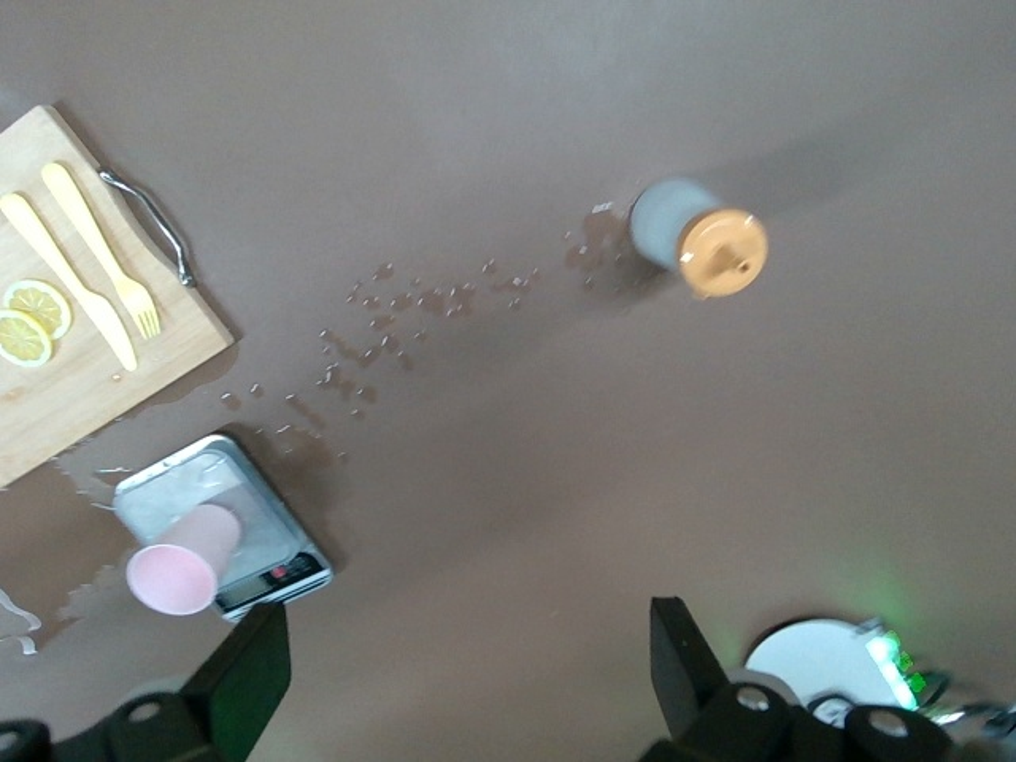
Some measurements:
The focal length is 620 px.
Operator: With y measured downward from the top of the image, whose center has the higher y number, the cup or the bottle at (686, 230)? Format: JSON
Robot: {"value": "the cup"}
Operator: To get the bottle at (686, 230) sliding away from the cup, which side of it do I hit, right or left, camera view? Format: JSON
Robot: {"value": "left"}
Operator: With zero at the image's left edge, would a horizontal ruler reading at the cup exceed one at the bottle at (686, 230)? Format: JSON
Robot: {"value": "no"}
Operator: Compared with the bottle at (686, 230), does the cup have more room between it and the photo's bottom edge? Format: JSON
Robot: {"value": "no"}
